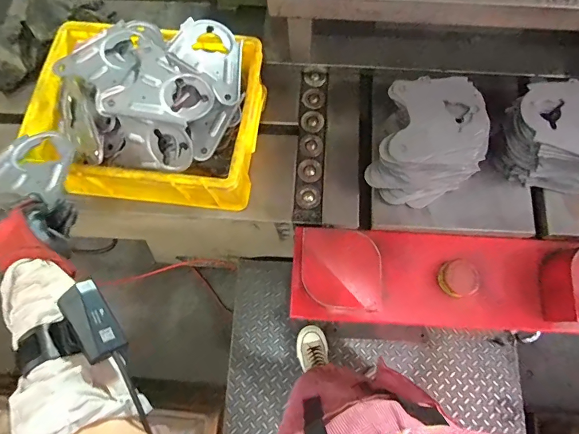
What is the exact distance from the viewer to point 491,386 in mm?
1331

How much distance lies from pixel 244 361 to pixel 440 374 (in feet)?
2.305

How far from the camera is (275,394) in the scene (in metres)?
1.353

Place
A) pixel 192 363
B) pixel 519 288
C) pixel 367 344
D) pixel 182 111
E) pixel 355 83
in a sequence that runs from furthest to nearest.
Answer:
pixel 192 363, pixel 367 344, pixel 355 83, pixel 519 288, pixel 182 111

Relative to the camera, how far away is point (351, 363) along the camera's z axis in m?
1.374

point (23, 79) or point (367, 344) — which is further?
point (367, 344)

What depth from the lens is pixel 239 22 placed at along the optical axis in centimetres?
80.9

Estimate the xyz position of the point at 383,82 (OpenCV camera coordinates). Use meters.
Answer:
(0.187, -0.266, 0.750)

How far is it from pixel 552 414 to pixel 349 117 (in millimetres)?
1487

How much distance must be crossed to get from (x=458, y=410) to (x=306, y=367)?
1.796ft

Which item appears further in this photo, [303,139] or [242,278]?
[242,278]

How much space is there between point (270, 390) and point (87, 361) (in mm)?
1123

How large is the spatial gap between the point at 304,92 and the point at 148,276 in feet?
4.503

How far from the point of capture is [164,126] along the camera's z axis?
1.852 ft

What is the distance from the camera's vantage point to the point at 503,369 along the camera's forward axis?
4.389ft

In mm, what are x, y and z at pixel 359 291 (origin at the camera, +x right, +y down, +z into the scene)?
(105, 111, 567)

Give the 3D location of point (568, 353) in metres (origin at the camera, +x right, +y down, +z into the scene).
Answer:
(1.264, 0.618, 1.675)

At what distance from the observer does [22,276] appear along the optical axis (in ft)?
1.291

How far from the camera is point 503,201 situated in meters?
0.640

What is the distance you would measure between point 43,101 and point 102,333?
17.94 inches

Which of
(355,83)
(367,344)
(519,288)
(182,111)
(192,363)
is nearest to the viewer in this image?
(182,111)

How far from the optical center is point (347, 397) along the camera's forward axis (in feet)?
2.136

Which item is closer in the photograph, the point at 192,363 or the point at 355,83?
the point at 355,83
